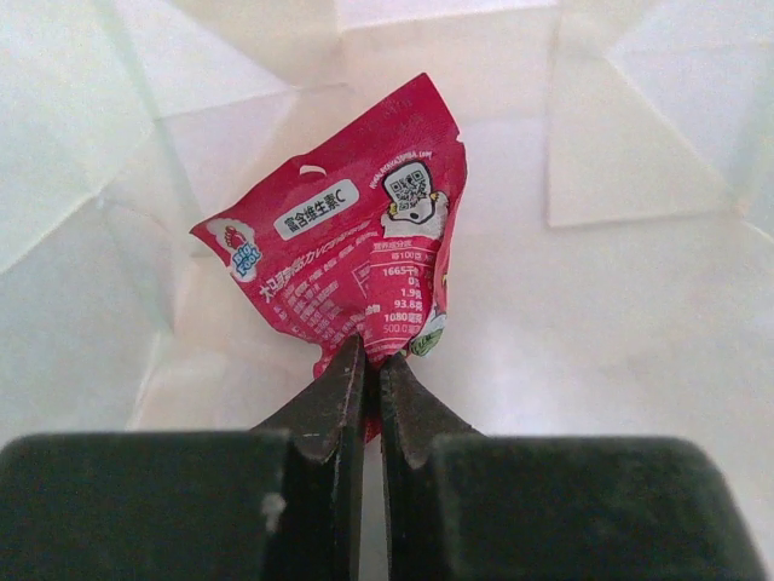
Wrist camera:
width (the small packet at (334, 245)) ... 0.072 m
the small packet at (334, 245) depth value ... 0.139 m
